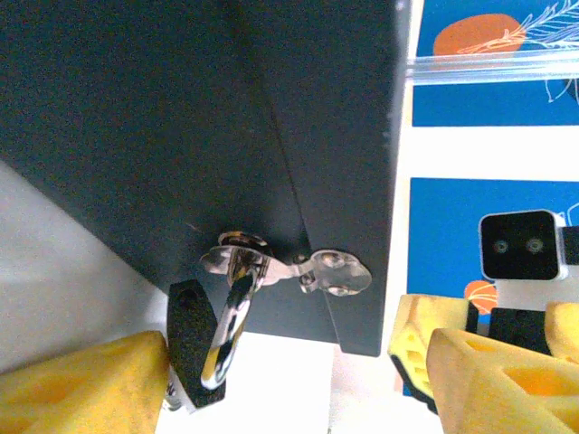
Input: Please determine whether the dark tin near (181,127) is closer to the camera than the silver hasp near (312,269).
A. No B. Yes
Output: B.
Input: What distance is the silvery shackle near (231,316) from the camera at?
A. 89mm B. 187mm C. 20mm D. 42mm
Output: A.
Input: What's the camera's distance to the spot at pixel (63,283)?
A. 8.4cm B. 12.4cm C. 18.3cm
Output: A.
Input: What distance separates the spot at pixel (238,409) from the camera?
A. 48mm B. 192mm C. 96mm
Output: B.
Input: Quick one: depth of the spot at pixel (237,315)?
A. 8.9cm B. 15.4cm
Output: A.
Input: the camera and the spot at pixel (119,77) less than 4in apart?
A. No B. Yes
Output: B.
